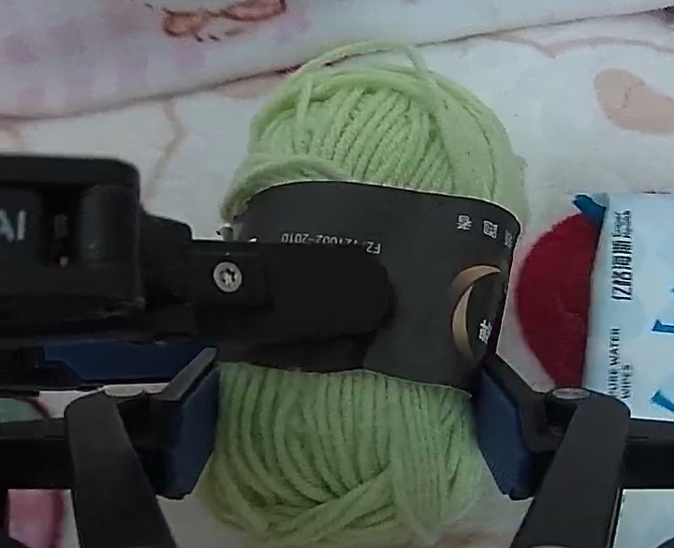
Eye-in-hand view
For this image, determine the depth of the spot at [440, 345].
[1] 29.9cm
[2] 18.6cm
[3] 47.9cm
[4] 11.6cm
4
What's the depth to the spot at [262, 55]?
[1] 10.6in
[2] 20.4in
1
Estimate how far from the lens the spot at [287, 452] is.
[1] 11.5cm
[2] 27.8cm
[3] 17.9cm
1
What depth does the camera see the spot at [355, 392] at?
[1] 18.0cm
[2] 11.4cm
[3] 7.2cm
2
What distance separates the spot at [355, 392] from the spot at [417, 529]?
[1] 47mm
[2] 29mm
2
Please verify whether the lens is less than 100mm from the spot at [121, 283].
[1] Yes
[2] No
1
